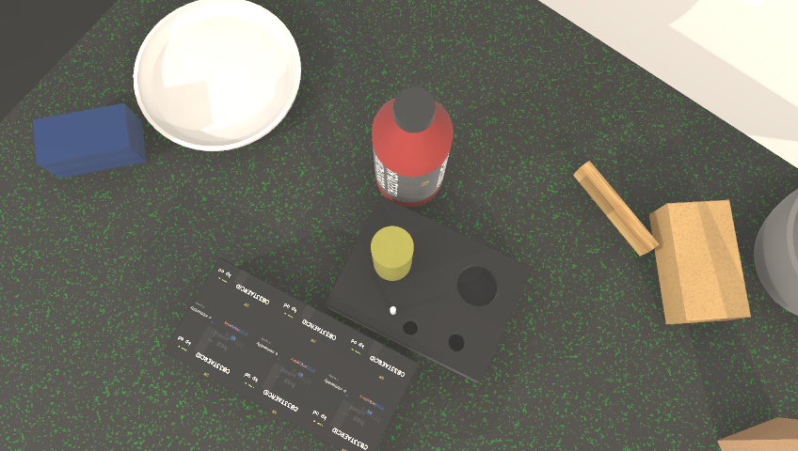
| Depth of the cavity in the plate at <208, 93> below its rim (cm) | 1.2 |
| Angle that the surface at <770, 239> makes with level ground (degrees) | 83 |
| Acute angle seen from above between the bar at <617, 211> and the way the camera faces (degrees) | 38 |
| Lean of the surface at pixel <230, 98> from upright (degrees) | 90 |
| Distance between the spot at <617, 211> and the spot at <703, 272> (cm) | 8.7 |
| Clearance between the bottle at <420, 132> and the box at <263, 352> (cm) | 12.1 |
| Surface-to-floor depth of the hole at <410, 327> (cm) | 2.0 |
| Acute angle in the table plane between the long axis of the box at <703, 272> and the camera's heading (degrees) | 5 |
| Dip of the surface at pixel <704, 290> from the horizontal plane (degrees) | 0 |
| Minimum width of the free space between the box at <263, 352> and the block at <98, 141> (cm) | 13.4 |
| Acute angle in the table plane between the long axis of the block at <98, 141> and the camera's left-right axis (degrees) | 12 |
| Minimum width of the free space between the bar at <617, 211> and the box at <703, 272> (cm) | 0.4 |
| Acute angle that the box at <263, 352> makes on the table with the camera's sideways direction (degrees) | 28 |
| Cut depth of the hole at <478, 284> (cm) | 1.4 |
